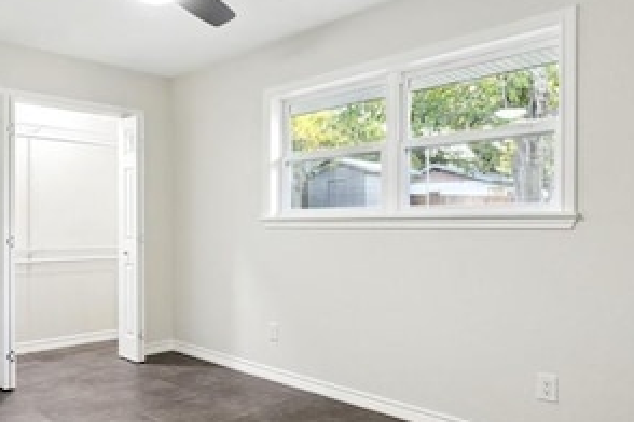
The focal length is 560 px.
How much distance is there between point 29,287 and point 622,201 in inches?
174

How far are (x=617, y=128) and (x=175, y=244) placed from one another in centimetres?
333

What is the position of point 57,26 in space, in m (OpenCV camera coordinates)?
(-1.74, -1.24, 3.49)

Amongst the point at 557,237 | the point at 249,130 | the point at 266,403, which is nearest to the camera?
the point at 557,237

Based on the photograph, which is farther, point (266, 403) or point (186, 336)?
point (186, 336)

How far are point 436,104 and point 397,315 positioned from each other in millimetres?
1245

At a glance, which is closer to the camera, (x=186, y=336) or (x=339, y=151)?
(x=339, y=151)

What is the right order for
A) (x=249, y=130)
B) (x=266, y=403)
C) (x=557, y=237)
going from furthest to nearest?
1. (x=249, y=130)
2. (x=266, y=403)
3. (x=557, y=237)

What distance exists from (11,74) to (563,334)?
3776 mm

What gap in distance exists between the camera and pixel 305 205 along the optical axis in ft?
13.4

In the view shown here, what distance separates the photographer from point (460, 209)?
3.24 meters

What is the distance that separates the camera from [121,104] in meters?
4.47

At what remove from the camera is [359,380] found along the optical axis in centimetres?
361

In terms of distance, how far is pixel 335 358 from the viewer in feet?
12.2

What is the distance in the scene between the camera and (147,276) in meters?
4.63

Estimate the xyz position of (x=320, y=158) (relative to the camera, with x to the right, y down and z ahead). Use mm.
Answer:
(-19, -360, 3983)

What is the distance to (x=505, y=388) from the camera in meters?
3.06

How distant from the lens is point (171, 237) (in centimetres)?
486

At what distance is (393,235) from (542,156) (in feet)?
2.85

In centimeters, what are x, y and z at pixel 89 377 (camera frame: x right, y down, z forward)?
(-171, 125, 385)

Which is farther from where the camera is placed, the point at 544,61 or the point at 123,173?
the point at 123,173

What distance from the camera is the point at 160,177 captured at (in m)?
4.78

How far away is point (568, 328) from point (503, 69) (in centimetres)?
135
